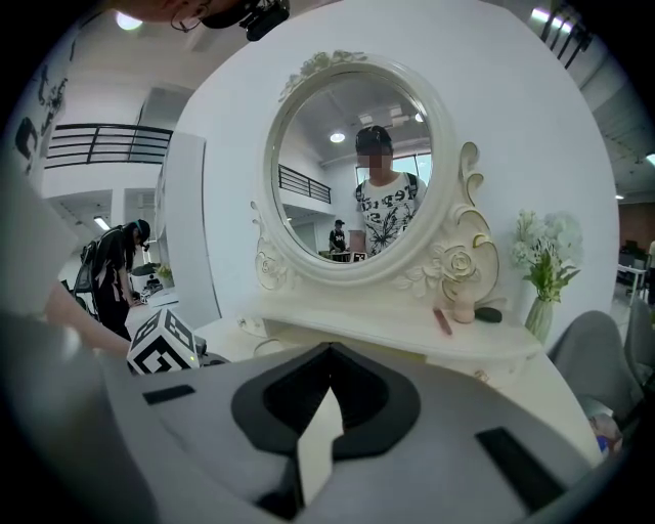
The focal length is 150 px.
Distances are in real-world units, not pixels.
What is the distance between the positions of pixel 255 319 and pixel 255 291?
207 millimetres

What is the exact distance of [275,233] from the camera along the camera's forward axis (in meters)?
0.450

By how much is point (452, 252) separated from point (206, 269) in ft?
4.114

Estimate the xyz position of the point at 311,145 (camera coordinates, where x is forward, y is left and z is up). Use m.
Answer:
(0.394, 0.052, 0.348)

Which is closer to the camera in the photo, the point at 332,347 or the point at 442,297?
the point at 332,347

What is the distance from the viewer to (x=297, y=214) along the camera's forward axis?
1.463 ft

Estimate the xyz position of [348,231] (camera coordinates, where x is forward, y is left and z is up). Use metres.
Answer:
(0.383, -0.049, 0.078)

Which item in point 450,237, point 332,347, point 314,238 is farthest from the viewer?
point 314,238

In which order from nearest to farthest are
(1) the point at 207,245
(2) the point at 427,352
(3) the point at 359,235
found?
(2) the point at 427,352
(3) the point at 359,235
(1) the point at 207,245

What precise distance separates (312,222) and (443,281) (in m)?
0.351

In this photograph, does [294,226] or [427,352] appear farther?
[294,226]

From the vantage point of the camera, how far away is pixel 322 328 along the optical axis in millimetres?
290

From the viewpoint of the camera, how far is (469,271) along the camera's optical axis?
227mm

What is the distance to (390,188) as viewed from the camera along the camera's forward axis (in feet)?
1.038

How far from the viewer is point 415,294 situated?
29.4 cm

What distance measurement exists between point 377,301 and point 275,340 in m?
0.287

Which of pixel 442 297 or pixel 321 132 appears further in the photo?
pixel 321 132

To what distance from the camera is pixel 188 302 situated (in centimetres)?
79.5

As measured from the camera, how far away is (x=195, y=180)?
782 mm

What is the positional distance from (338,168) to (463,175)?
0.953 feet

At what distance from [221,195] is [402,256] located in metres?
0.864

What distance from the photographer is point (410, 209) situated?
0.288 metres

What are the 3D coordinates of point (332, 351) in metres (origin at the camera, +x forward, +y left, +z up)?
(0.098, -0.002, -0.061)
